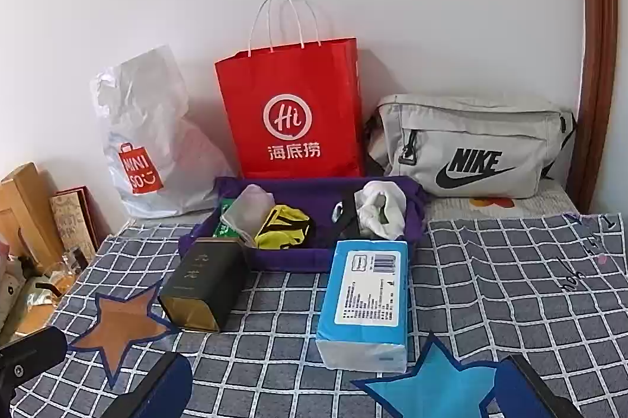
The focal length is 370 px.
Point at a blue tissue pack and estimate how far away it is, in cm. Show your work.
Position in the image: (364, 315)
Edge pixels: (322, 305), (407, 306)
Span in the image = √((407 − 322)² + (306 − 305)²) = 85 px
Real span ≈ 8.8 cm
Depth = focal length × real span / span in the image = 370 × 8.8 / 85 = 38.3 cm
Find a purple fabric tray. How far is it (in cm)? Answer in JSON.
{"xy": [314, 195], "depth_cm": 65.4}
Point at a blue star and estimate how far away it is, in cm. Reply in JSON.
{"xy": [436, 403], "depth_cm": 33.2}
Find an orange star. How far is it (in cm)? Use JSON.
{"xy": [124, 323], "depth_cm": 45.1}
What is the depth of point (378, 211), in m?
0.524
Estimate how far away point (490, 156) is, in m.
0.571
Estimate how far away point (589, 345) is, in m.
0.352
